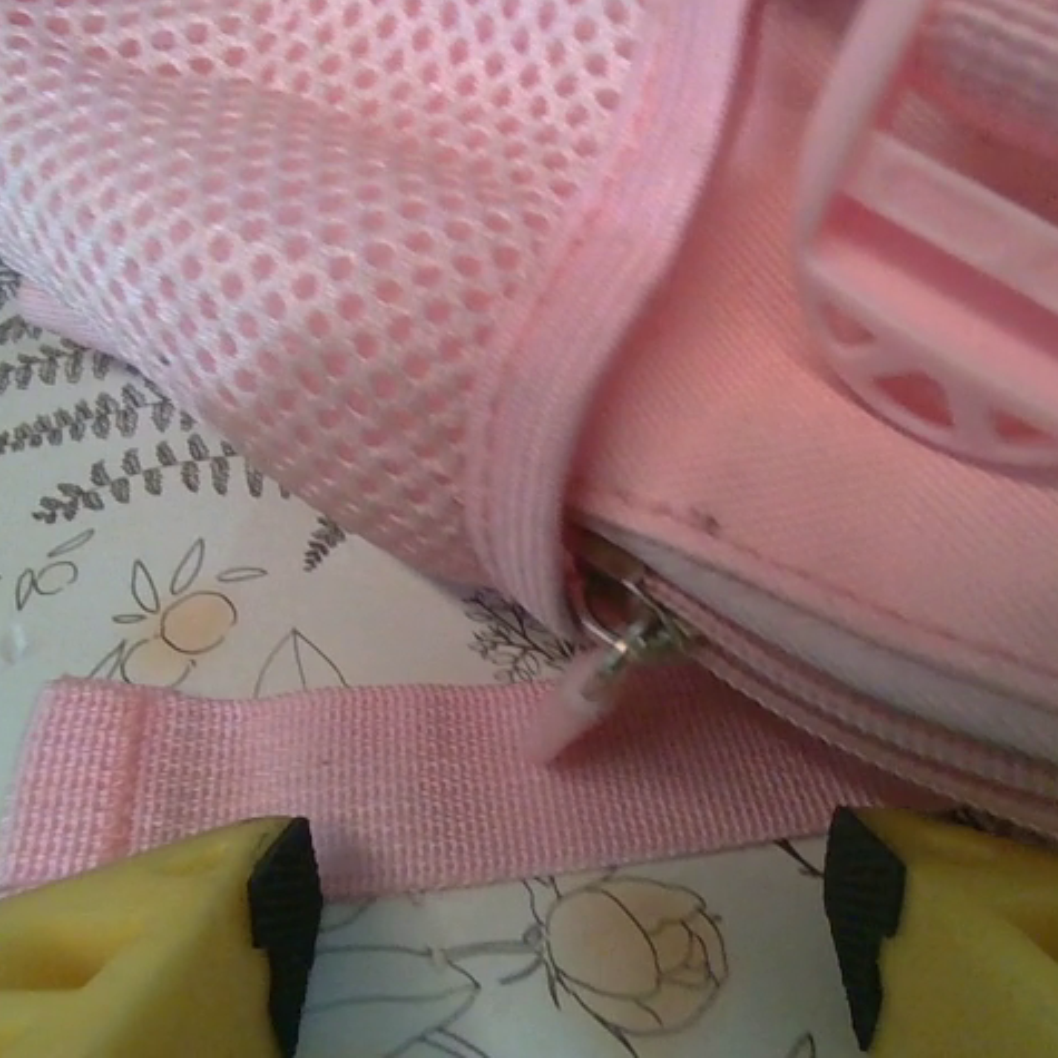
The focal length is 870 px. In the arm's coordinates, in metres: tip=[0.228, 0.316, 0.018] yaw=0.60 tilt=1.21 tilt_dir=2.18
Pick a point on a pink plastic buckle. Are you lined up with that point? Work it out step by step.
Pink plastic buckle: at (1023, 279)
Where the gripper would land, going straight down: (572, 874)
Error right in the picture ≈ 0.031 m
Error up in the picture ≈ 0.013 m
Picture right, in the arm's axes = (cos(yaw), sin(yaw)) = (cos(0.60), sin(0.60)) = (0.825, 0.565)
Picture up, in the arm's axes = (-sin(yaw), cos(yaw)) = (-0.565, 0.825)
Move = error right * picture right + error up * picture up = 0.031 * (0.825, 0.565) + 0.013 * (-0.565, 0.825) = (0.018, 0.028) m
Goal = tip + move = (0.228, 0.316) + (0.018, 0.028) = (0.246, 0.344) m
Distance to move = sqrt(0.018^2 + 0.028^2) = 0.033 m
Lined up (within 0.02 m)? 0.033 >= 0.02, so no
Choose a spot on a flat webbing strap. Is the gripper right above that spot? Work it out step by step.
Flat webbing strap: at (399, 778)
Where the gripper would land, going straight down: (572, 874)
Error right in the picture ≈ -0.021 m
Error up in the picture ≈ 0.012 m
Picture right, in the arm's axes = (cos(yaw), sin(yaw)) = (cos(0.60), sin(0.60)) = (0.825, 0.565)
Picture up, in the arm's axes = (-sin(yaw), cos(yaw)) = (-0.565, 0.825)
Move = error right * picture right + error up * picture up = -0.021 * (0.825, 0.565) + 0.012 * (-0.565, 0.825) = (-0.024, -0.002) m
Goal = tip + move = (0.228, 0.316) + (-0.024, -0.002) = (0.204, 0.314) m
Distance to move = sqrt((-0.024)^2 + (-0.002)^2) = 0.024 m
Lined up (within 0.02 m)? 0.024 >= 0.02, so no
